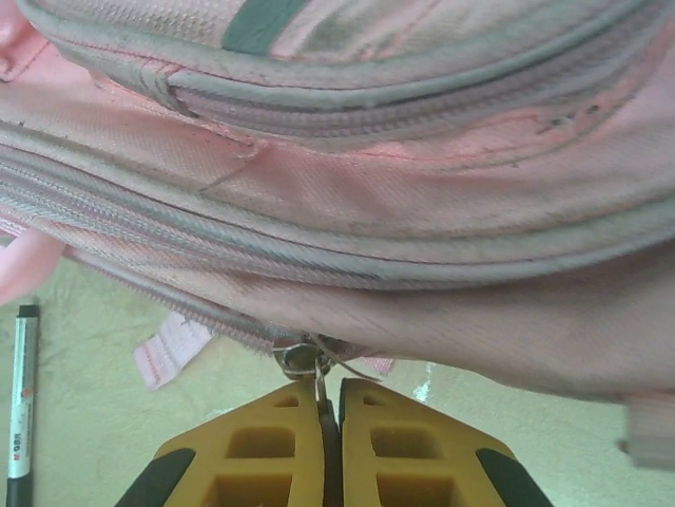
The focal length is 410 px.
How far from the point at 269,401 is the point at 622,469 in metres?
0.14

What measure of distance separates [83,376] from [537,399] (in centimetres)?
24.3

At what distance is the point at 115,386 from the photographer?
0.23m

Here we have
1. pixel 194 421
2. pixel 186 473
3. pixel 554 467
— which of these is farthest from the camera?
pixel 194 421

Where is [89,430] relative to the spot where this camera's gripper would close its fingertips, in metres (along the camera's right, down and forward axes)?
(-0.146, 0.068, 0.143)

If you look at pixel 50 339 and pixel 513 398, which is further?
pixel 50 339

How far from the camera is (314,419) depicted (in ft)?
0.24

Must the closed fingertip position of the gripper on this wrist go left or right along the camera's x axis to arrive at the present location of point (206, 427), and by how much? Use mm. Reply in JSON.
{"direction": "left", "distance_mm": 24}

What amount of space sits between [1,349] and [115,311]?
10.5cm

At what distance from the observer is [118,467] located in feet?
0.74

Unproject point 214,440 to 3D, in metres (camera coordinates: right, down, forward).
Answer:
(-0.020, 0.030, 0.066)

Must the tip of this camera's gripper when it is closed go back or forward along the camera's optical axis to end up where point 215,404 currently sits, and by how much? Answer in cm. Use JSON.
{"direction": "forward", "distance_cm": 11.3}

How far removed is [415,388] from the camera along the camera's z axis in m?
0.17

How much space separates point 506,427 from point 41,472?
0.27 m

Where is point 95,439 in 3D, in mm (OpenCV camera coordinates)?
(-140, 108, 234)

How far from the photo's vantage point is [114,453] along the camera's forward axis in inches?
8.97

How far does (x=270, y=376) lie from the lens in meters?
0.20

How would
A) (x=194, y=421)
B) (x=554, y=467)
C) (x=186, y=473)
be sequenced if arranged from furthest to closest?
(x=194, y=421) > (x=554, y=467) > (x=186, y=473)

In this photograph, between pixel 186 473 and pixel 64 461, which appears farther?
pixel 64 461

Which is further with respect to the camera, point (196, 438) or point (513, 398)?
point (513, 398)

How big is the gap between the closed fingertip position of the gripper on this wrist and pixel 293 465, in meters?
0.04

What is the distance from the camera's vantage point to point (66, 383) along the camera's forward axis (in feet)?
0.81

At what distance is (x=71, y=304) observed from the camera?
0.25 meters

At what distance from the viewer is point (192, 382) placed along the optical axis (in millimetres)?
213

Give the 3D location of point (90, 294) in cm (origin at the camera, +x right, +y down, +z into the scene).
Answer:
(-15.0, 2.5, 24.5)

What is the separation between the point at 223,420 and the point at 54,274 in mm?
246

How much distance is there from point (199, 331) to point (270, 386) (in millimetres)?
49
